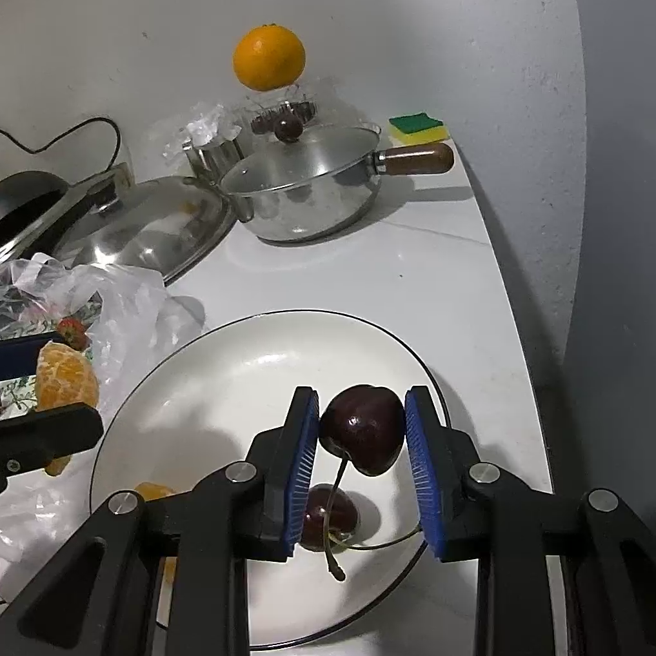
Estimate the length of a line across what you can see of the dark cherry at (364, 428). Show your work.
Real span ≈ 2.4 cm
Endpoints: (346, 457), (389, 389)
Span in the image = sqrt((389 - 346)^2 + (457 - 389)^2) = 80 px
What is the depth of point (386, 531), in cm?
14.2
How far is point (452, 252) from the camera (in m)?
0.31
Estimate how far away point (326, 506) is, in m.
0.14
